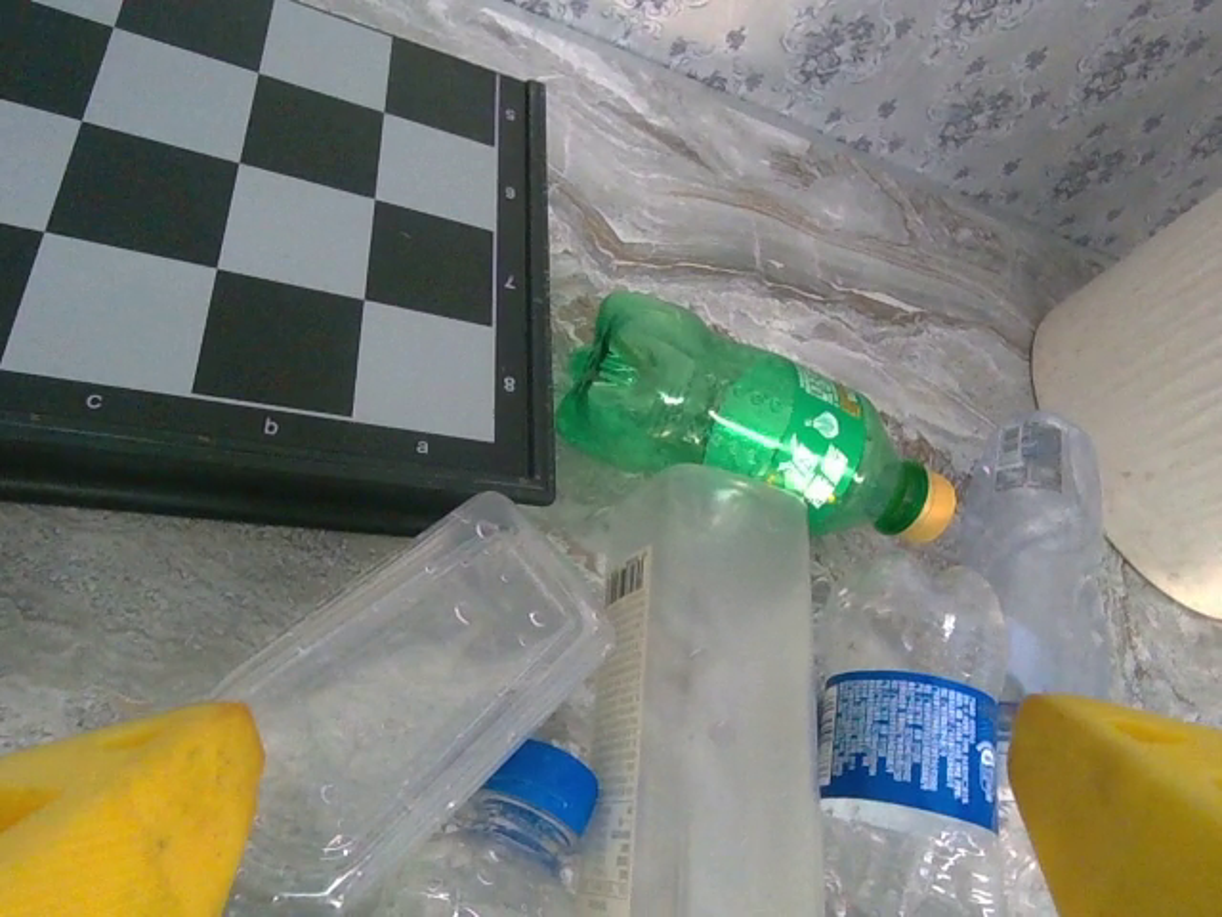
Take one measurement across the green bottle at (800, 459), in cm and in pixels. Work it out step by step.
Actual span: about 16.1 cm
Edges: (577, 352), (944, 529)
Span in the image = sqrt((944 - 577)^2 + (529 - 352)^2) = 407 px
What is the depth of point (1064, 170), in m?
0.527
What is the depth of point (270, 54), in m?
0.244
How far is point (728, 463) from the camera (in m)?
0.254
